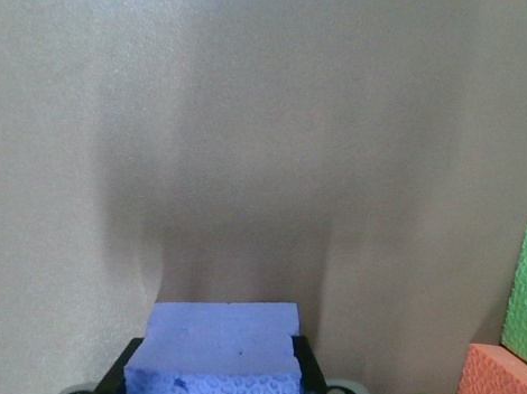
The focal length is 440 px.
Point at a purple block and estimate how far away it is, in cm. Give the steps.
Pixel: (214, 369)
Edges: (127, 383), (299, 383)
Size in pixels = 299 - 127 = 172 px
True size ~ 5.0 cm
Distance from the camera = focal length * true size / size in pixels = 440 * 5.0 / 172 = 12.8 cm
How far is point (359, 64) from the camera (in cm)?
17.3
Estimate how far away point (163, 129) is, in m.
0.169
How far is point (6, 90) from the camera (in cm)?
16.1
